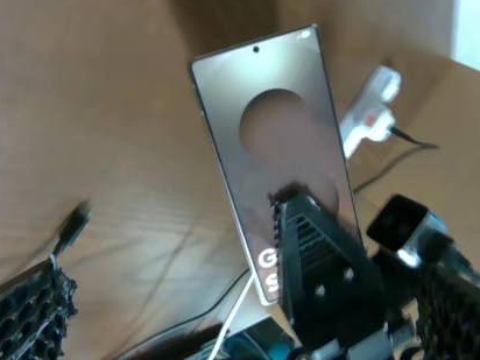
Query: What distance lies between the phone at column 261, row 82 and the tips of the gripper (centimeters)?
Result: 13 centimeters.
